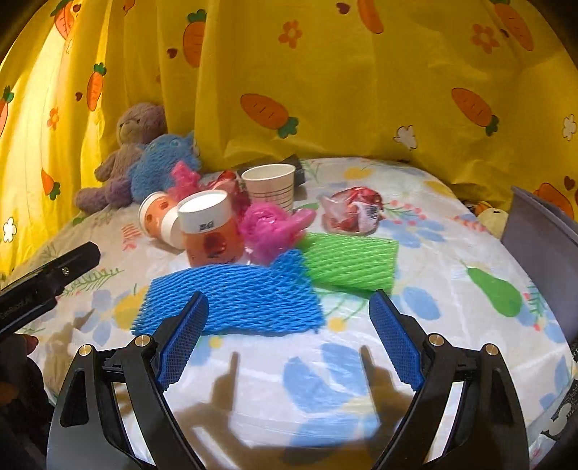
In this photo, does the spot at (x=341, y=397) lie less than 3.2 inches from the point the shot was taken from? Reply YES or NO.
NO
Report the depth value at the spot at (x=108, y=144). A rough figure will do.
Its depth is about 22 inches.
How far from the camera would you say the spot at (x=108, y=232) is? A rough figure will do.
Around 14 inches.
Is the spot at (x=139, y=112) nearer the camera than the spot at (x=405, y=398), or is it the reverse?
The spot at (x=405, y=398) is the nearer one.
